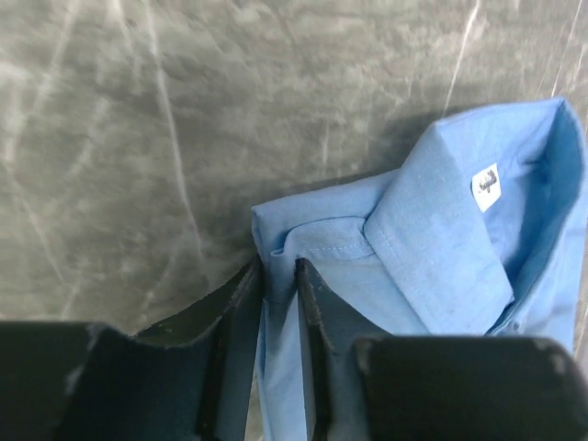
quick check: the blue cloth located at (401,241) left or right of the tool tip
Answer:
right
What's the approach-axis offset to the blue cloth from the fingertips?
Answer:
14 mm
